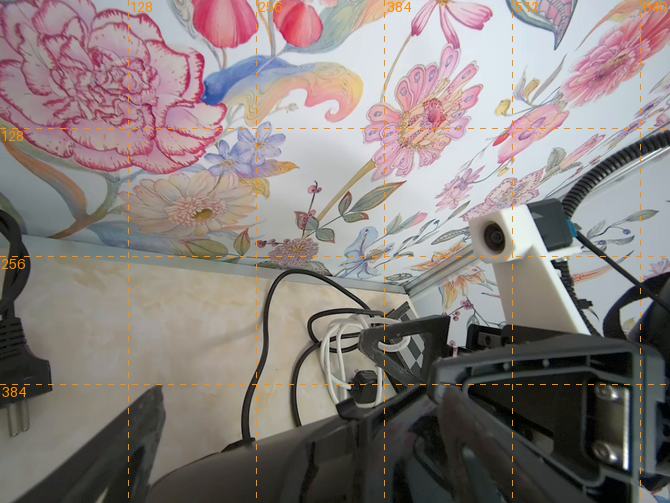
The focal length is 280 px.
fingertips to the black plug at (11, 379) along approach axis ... 6.6 cm
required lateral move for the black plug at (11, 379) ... Left
